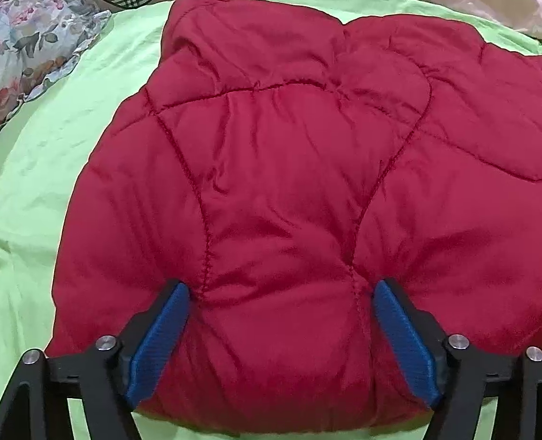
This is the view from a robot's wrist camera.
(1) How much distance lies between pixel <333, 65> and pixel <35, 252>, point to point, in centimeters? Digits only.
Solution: 27.5
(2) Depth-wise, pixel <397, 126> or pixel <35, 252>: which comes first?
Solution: pixel <397, 126>
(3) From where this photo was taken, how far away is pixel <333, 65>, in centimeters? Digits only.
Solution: 15.7
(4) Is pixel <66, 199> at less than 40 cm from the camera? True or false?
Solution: True.
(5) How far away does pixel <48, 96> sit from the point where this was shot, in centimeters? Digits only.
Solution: 34.3
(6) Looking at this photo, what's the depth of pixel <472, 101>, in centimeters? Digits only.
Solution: 13.8
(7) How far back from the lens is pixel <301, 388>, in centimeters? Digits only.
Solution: 9.1
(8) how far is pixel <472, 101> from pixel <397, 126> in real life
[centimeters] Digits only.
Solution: 6.7
